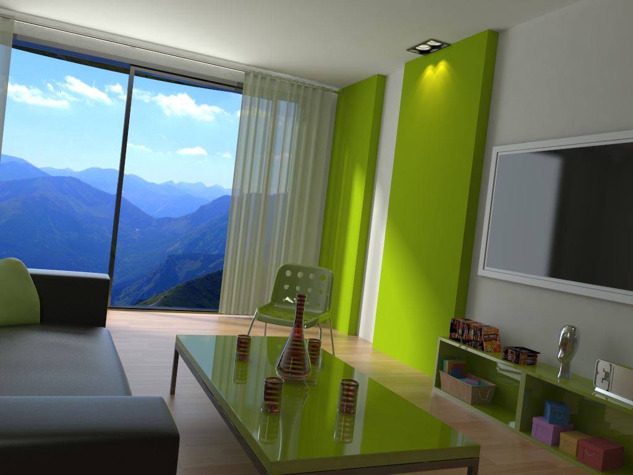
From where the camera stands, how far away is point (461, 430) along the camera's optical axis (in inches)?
123

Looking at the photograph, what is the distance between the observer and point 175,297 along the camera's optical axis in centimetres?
1171

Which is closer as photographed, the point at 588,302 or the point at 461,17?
the point at 588,302

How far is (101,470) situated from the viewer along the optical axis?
3.45 feet

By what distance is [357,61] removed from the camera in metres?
5.14

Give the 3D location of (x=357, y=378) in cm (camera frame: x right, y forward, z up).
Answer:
(20, 268, -69)

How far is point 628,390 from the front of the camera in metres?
2.68

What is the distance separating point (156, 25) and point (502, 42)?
9.43 feet

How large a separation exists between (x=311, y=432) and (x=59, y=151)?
1037 cm

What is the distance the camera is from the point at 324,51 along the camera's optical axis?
4945 millimetres

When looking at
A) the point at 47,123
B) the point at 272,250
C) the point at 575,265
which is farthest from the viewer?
the point at 47,123

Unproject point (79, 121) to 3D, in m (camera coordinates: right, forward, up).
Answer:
(-4.68, 10.83, 2.29)

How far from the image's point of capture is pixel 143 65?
5405 millimetres

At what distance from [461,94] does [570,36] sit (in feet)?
3.04

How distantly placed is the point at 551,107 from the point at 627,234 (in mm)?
1027

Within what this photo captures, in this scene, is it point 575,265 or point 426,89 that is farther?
point 426,89

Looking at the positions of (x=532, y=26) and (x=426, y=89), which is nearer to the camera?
(x=532, y=26)

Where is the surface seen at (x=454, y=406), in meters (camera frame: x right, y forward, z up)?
(0.89, 3.56, -1.10)

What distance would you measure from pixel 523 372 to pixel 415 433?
1414 mm

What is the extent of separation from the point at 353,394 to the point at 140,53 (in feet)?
14.7

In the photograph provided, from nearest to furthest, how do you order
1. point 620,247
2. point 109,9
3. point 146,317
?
point 620,247, point 109,9, point 146,317

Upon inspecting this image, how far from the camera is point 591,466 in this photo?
275cm

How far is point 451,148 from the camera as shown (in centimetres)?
428
